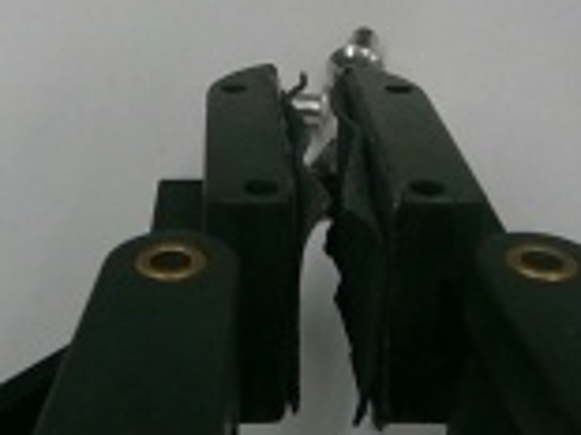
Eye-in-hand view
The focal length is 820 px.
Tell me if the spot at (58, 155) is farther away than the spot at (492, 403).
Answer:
yes
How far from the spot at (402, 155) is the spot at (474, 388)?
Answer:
about 2.6 centimetres
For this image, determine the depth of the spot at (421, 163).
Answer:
about 8.9 centimetres
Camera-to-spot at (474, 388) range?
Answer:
about 8.5 centimetres
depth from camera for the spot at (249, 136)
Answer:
about 9.6 centimetres
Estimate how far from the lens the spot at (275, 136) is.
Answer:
about 9.6 centimetres
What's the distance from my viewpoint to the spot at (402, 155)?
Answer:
about 9.0 centimetres
